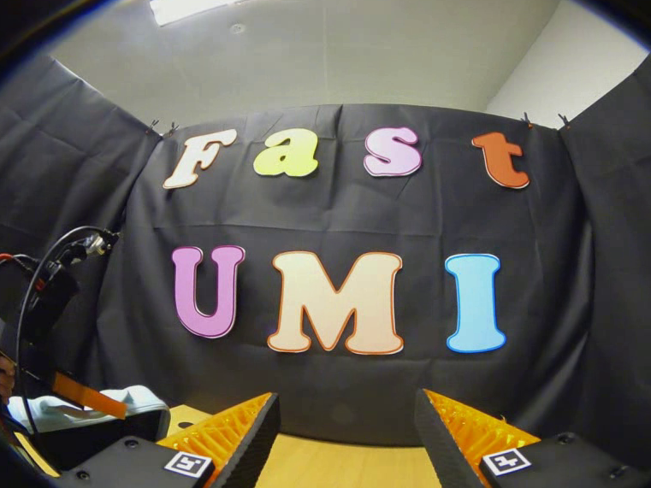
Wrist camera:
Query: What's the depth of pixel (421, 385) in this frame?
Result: 629 mm.
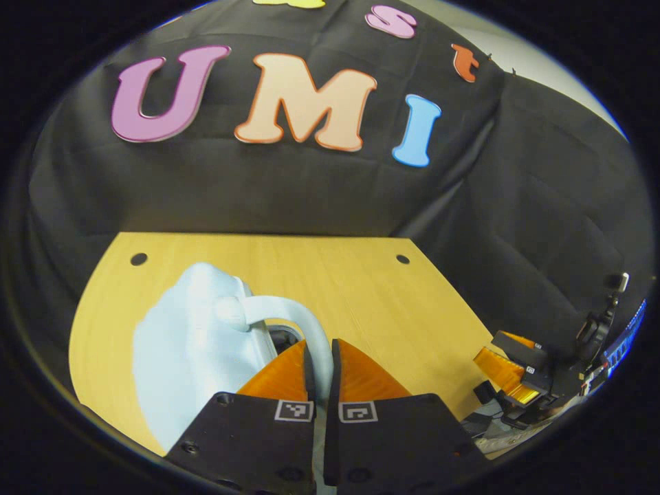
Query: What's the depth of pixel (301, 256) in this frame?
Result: 627 mm.
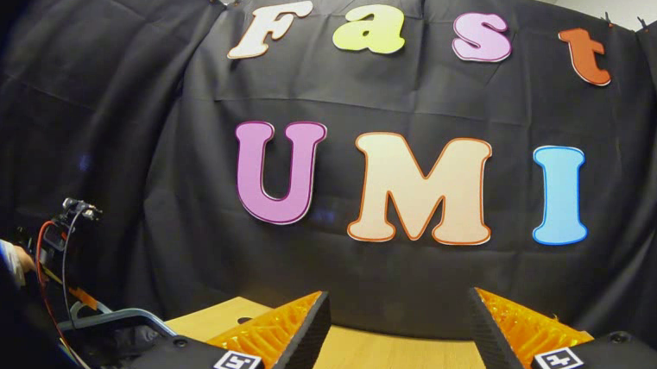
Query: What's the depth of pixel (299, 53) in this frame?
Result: 846 mm.
